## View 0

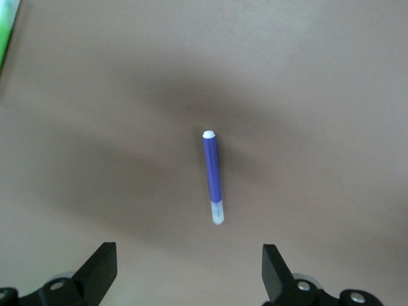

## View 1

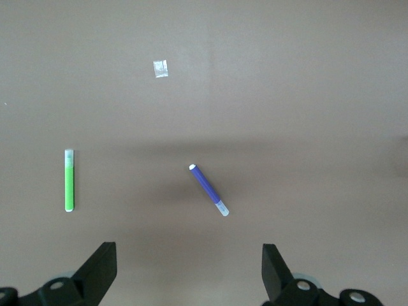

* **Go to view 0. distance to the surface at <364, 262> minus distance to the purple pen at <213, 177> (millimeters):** 51
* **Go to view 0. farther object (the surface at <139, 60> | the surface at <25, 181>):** surface at <25, 181>
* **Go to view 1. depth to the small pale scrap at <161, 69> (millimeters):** 469
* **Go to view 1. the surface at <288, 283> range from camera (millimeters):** 110
